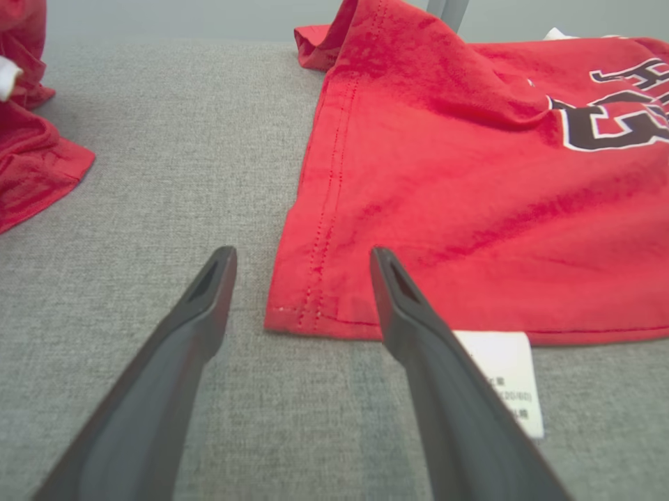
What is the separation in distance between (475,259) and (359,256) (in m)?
0.049

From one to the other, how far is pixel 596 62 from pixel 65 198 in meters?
0.375

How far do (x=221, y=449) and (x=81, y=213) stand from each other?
11.1cm

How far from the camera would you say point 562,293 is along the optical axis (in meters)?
0.140

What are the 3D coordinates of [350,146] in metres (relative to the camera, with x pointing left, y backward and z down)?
(-0.008, -0.175, -0.054)

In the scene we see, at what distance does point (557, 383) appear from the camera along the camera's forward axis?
0.121m

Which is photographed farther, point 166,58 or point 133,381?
point 166,58

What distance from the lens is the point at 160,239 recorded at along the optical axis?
0.129m

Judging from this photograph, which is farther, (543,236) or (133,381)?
(543,236)

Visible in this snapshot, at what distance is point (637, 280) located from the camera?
0.486 feet

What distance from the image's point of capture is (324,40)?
21.8 cm

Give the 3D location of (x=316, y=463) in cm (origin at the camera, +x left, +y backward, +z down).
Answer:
(0.5, -9.5, 6.0)

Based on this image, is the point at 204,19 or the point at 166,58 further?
the point at 204,19

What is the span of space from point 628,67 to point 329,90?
24.7cm

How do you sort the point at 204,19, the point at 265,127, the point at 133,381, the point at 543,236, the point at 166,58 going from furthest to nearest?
1. the point at 204,19
2. the point at 166,58
3. the point at 265,127
4. the point at 543,236
5. the point at 133,381

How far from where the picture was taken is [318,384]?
0.353 ft

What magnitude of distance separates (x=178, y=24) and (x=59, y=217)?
1.755 feet

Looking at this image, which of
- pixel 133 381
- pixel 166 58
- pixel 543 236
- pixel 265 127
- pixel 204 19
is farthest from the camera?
pixel 204 19

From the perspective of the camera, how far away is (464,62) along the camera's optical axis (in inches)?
7.98

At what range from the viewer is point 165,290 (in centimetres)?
11.7

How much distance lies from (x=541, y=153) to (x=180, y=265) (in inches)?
7.64

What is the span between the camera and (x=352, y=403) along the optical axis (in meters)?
0.106

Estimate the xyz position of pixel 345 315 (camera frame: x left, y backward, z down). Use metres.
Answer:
(-0.004, -0.120, 0.023)
